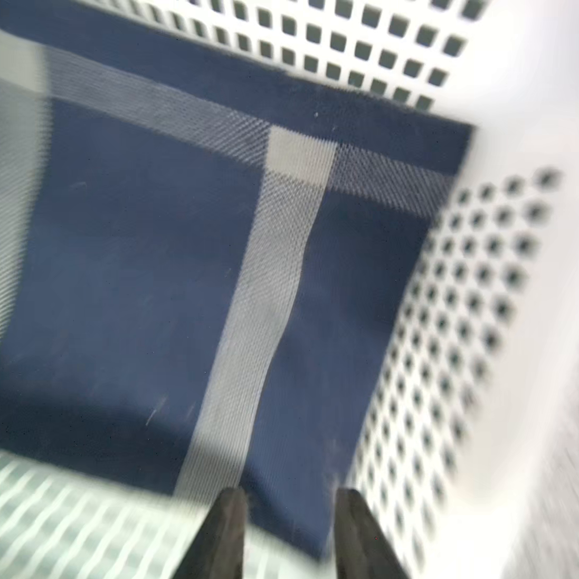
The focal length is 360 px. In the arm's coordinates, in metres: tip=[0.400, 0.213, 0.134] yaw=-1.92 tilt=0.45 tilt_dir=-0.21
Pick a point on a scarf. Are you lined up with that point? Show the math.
Scarf: pixel (121, 274)
Where the gripper would land: (293, 420)
Offset right in the image: about -0.091 m
Offset up in the image: about 0.069 m
Image right, in the arm's axes = (cos(yaw), sin(yaw)) = (cos(-1.92), sin(-1.92)) = (-0.342, -0.940)
Image up, in the arm's axes = (-sin(yaw), cos(yaw)) = (0.940, -0.342)
Move = offset right * image right + offset up * image up = -0.091 * (-0.342, -0.940) + 0.069 * (0.940, -0.342) = (0.096, 0.062) m
New position = tip + move = (0.400, 0.213) + (0.096, 0.062) = (0.496, 0.275) m
Length of the move = sqrt(0.096^2 + 0.062^2) = 0.114 m
Lined up (within 0.02 m)? 0.114 >= 0.02, so no
